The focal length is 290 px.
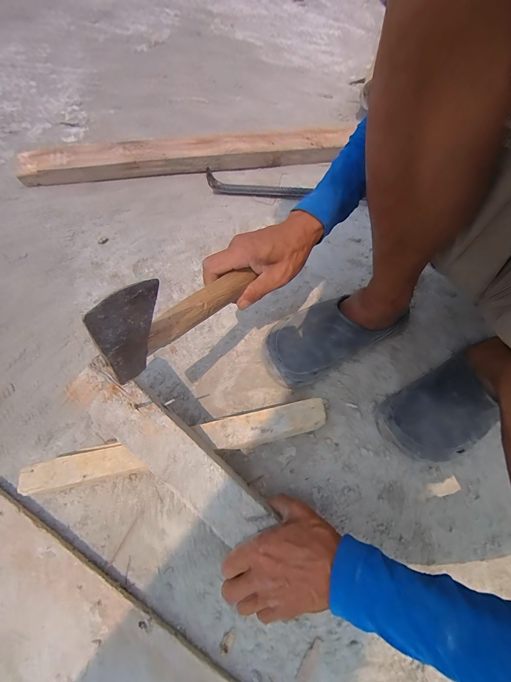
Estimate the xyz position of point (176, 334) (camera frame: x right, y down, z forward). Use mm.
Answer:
(-80, -6, 295)

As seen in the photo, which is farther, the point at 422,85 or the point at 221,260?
the point at 221,260

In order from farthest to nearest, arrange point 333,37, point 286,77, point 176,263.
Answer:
point 333,37
point 286,77
point 176,263

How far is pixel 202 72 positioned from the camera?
0.816 m

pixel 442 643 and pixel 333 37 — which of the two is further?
pixel 333 37

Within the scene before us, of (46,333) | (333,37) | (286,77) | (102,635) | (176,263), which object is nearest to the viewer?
(102,635)

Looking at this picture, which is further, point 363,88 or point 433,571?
point 363,88

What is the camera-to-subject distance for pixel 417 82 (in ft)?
0.537

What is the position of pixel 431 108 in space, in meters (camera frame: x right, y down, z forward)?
(0.103, -0.137, 0.172)

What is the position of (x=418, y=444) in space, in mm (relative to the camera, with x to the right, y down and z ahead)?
(224, 142, 402)

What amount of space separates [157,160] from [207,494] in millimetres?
638

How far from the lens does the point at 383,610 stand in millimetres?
246

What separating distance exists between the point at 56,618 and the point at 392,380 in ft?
1.742

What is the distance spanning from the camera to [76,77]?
780 millimetres

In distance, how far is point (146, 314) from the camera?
0.236 meters

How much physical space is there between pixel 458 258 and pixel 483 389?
18.6cm

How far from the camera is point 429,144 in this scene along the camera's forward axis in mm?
190

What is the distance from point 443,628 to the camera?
22.1cm

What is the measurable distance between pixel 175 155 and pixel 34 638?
2.547 feet

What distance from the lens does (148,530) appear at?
1.245 ft

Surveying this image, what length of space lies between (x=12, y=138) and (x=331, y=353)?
0.873 meters

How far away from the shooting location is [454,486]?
417 millimetres

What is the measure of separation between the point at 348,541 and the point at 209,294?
0.945 feet
